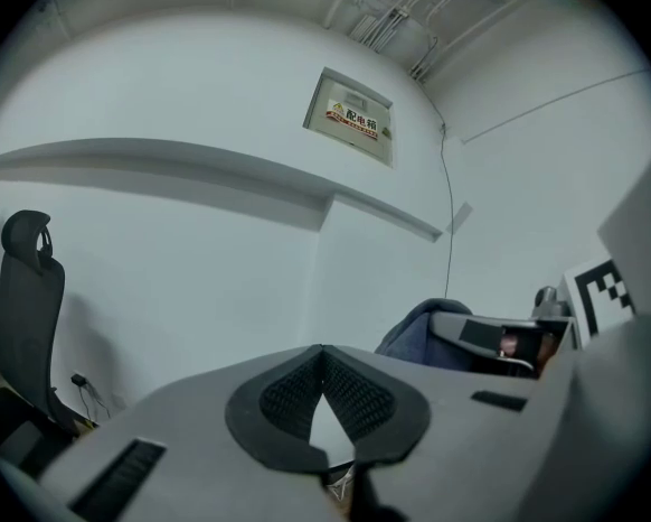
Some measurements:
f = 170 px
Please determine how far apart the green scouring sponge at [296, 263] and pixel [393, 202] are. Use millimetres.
I don't see the green scouring sponge anywhere in the frame.
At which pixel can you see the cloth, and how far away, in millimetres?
[425, 329], 147 millimetres
